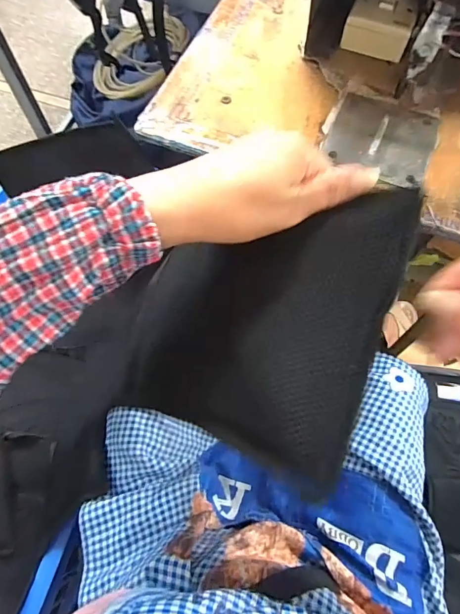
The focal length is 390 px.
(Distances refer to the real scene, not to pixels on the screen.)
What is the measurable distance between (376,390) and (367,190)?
1.100 ft

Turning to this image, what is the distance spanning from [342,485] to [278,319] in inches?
13.13

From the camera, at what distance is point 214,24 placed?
1.919 ft

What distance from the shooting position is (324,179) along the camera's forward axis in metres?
0.24

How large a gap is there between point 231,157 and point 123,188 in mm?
65

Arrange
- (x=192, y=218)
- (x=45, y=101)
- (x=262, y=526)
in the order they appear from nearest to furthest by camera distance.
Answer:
(x=192, y=218)
(x=262, y=526)
(x=45, y=101)

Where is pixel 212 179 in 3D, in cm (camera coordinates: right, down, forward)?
(-1.0, -7.1, 21.7)

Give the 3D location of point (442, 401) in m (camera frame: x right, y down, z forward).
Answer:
(0.595, 0.265, 1.087)

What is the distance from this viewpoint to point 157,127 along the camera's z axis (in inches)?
19.44

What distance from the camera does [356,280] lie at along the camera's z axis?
0.24 meters

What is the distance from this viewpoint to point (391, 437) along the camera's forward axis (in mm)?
482

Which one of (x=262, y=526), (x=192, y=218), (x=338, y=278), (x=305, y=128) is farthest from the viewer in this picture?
(x=305, y=128)

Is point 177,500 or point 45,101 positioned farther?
point 45,101

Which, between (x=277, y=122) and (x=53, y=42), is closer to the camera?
(x=277, y=122)

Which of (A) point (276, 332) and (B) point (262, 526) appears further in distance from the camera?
(B) point (262, 526)

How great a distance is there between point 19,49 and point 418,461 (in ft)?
6.78

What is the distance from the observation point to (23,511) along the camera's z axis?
0.66 m

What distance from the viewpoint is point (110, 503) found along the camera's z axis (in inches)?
19.13

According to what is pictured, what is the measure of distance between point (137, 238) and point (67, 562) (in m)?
0.57

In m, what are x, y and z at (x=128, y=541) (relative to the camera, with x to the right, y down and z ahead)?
(-0.122, 0.281, 0.466)

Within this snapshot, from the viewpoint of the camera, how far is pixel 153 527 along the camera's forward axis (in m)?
0.47

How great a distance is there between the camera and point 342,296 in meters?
0.24

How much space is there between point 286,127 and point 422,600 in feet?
1.94
